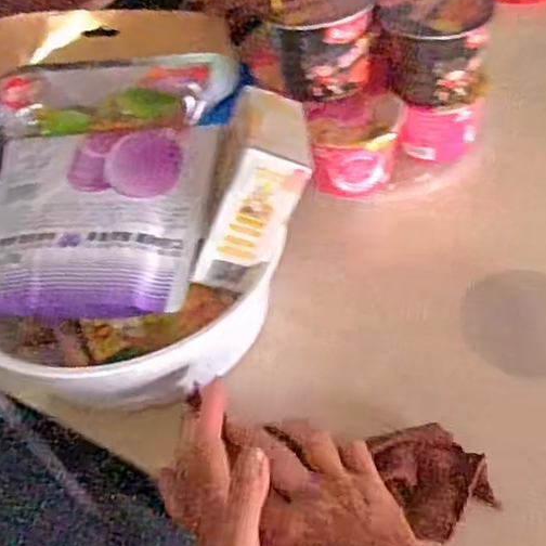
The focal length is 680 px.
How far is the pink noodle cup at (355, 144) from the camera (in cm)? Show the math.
Opposite edges: (357, 94), (356, 198)
Physical size ≈ 9.5 cm
Size in pixels = √((357 − 356)² + (198 − 94)²) = 104 px
Depth = focal length × physical size ÷ size in pixels = 680 × 9.5 ÷ 104 = 62.1 cm
